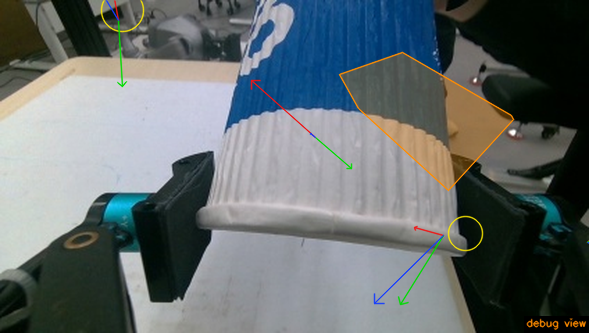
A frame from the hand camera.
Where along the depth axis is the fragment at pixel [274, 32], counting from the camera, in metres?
0.085 meters.
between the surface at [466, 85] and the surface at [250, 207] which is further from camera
The surface at [466, 85].
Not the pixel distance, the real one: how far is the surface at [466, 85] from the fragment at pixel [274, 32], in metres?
2.218 meters.
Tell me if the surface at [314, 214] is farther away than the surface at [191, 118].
Nope.
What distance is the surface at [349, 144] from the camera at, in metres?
0.070 meters.
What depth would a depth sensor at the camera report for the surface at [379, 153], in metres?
0.070 meters.
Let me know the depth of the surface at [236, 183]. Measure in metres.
0.074 meters.
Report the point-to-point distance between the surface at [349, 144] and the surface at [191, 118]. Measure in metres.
0.354 meters.
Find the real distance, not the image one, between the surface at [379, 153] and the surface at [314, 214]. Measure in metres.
0.021 meters.
